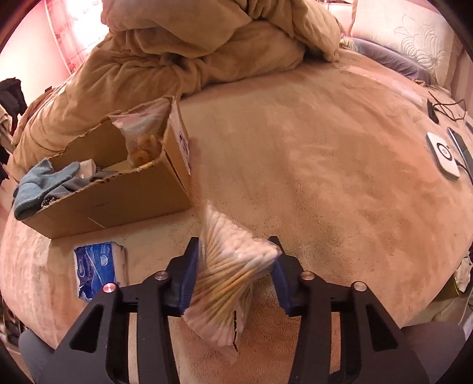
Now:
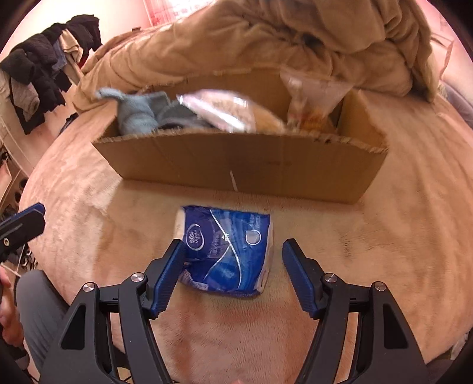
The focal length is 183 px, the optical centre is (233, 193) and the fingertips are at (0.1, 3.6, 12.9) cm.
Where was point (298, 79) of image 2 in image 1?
[120, 121]
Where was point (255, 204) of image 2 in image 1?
[116, 234]
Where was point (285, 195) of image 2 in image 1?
[135, 220]
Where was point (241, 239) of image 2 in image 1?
[99, 263]
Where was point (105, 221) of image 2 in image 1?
[48, 274]
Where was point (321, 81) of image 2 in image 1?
[141, 112]
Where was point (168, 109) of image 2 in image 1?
[50, 181]
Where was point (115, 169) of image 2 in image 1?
[43, 234]
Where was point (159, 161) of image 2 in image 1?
[56, 223]
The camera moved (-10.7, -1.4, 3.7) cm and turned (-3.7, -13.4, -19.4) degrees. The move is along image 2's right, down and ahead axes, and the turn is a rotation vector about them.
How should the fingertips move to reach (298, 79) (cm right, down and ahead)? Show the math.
Same point in image 1: (120, 121)
Lens distortion: too large to triangulate
Depth by eye ≈ 13.9 cm
Right of the camera ≈ 6.0 cm
Down from the camera ≈ -10.7 cm
Offset = (right, down, depth) − fingertips = (6.0, -10.7, 13.9) − (0.1, 3.6, 12.9) = (5.9, -14.3, 1.0) cm
Would the fingertips close on that exact spot? no
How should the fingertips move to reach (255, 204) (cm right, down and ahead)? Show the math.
Same point in image 1: (116, 234)
Lens distortion: too large to triangulate
Depth by eye ≈ 15.1 cm
Right of the camera = (x − centre x) × depth ÷ focal length = (255 − 233) × 15.1 ÷ 183 = 1.8 cm
Down from the camera = (y − centre y) × depth ÷ focal length = (204 − 193) × 15.1 ÷ 183 = 0.9 cm
Offset = (right, down, depth) − fingertips = (1.8, 0.9, 15.1) − (0.1, 3.6, 12.9) = (1.7, -2.7, 2.2) cm
Would the fingertips close on that exact spot? no
